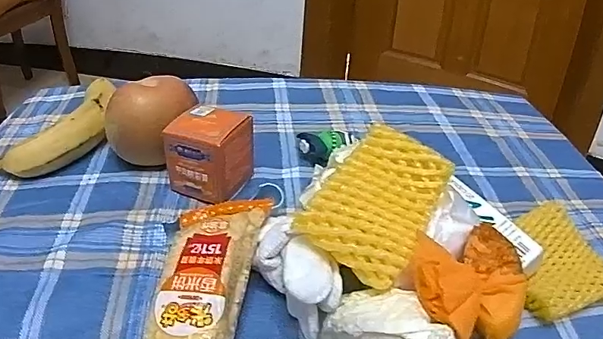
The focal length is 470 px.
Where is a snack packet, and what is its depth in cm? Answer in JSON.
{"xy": [193, 317], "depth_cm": 20.1}
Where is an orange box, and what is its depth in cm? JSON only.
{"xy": [210, 142], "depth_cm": 27.4}
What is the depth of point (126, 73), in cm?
172.7
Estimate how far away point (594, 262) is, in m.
0.260
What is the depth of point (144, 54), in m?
1.644
